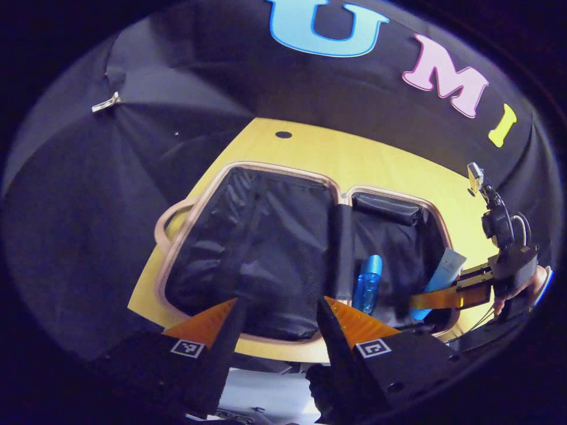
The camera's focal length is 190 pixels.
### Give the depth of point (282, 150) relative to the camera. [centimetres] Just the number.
52.5

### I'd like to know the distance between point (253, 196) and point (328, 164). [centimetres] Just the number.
26.6

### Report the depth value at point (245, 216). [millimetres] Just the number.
304

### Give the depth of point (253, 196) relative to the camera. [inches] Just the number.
13.1

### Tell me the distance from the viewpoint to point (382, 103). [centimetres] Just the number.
45.2

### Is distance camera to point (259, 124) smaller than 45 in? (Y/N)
Y

